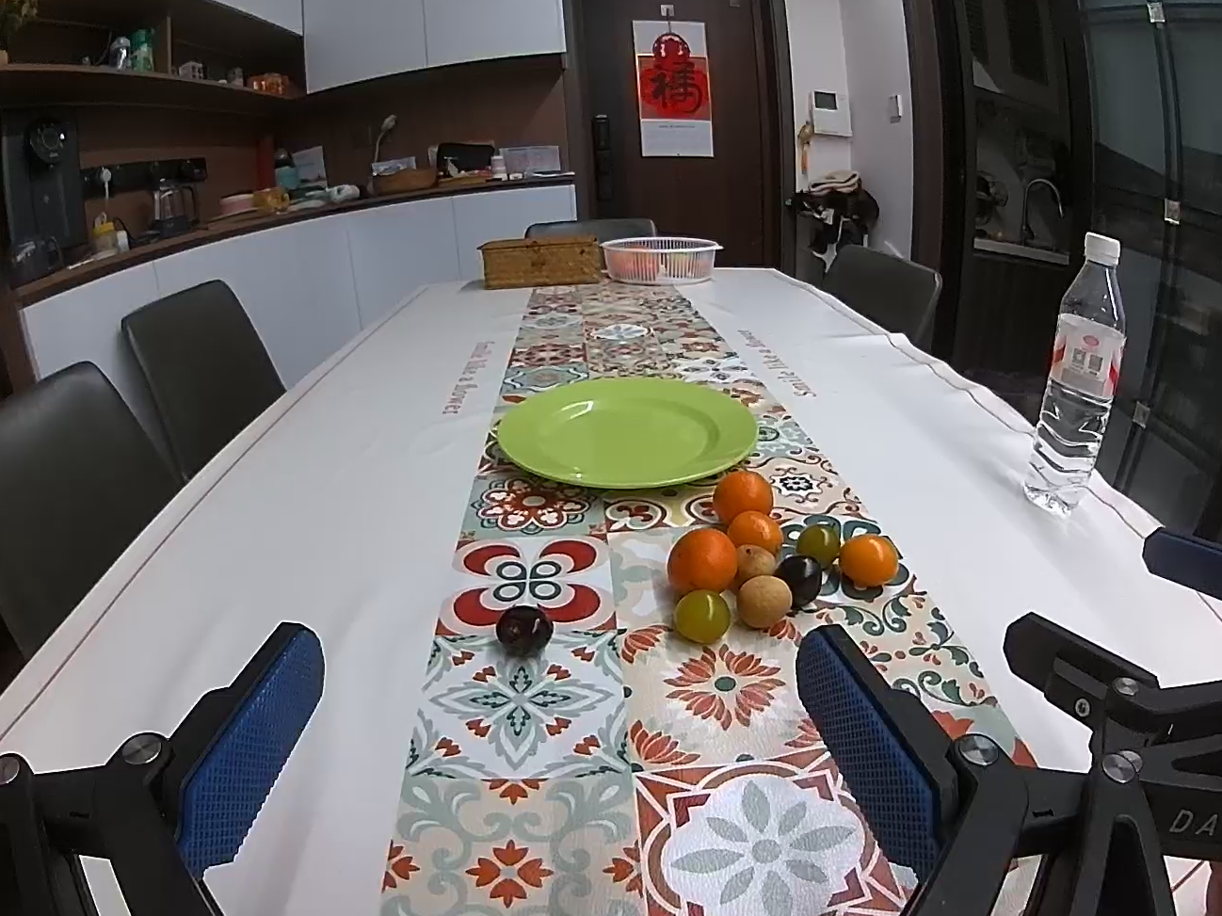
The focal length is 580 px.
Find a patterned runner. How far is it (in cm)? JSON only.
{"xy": [529, 765], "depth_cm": 22.8}
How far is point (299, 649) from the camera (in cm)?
9.8
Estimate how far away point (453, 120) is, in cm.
207.7
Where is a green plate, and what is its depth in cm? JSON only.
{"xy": [627, 434], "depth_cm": 50.5}
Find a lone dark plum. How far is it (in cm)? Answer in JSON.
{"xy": [524, 631], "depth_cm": 28.0}
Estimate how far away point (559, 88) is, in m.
2.03
